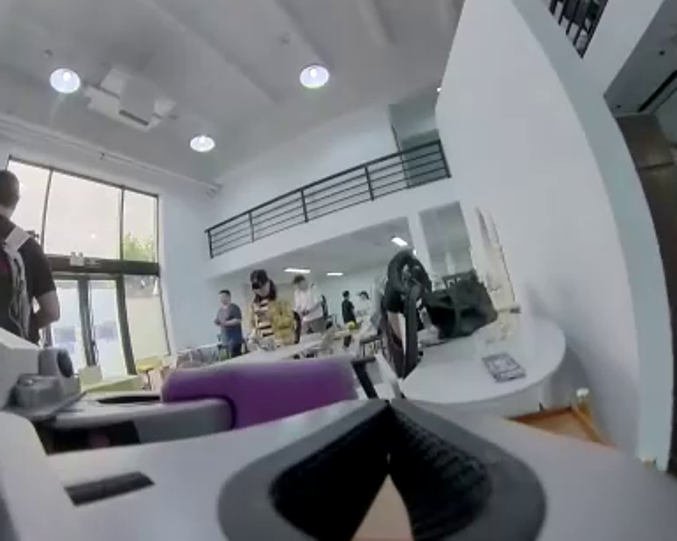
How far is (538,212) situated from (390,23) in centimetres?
490.6

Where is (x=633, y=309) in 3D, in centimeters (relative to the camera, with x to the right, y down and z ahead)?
(61.3, 8.7, 35.0)

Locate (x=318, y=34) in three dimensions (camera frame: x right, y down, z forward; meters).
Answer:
(-0.515, -4.001, 3.709)

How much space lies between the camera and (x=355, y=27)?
362.6cm

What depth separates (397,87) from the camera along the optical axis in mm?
4677

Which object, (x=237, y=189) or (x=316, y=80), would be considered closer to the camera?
(x=316, y=80)

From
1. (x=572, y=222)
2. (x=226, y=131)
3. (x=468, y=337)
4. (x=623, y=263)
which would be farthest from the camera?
(x=226, y=131)

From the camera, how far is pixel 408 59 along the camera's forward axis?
4168mm

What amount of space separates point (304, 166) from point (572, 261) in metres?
5.142

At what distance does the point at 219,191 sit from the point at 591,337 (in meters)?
7.008

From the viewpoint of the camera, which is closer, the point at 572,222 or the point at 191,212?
the point at 572,222

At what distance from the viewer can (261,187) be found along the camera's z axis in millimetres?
5567

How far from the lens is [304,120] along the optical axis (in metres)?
5.291

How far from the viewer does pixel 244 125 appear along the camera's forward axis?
550.0 centimetres

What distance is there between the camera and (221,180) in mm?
6222

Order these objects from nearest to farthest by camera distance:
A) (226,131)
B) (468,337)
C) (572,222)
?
(572,222) → (468,337) → (226,131)

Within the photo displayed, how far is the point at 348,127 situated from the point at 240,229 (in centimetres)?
305.7

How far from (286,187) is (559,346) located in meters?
5.304

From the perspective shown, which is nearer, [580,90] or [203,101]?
[580,90]

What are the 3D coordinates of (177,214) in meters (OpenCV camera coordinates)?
(-3.498, -1.183, 5.440)

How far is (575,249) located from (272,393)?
2.768 feet

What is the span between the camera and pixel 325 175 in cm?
487.6

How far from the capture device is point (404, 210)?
13.249 feet
